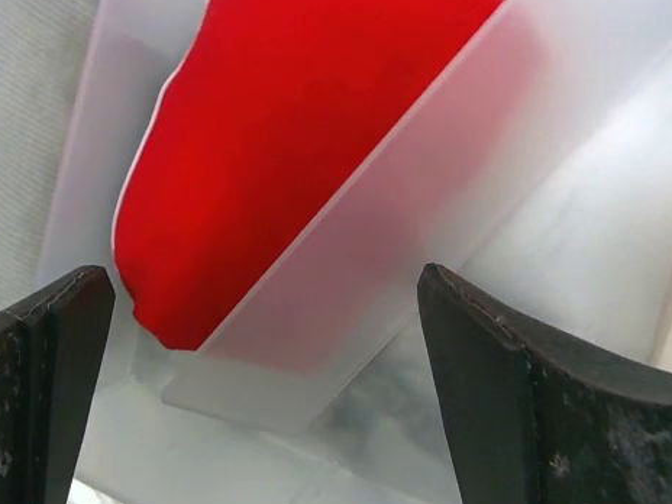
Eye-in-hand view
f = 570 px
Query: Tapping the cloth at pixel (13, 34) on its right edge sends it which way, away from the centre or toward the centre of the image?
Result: away from the centre
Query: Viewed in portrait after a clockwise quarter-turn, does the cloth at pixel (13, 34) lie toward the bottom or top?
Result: top
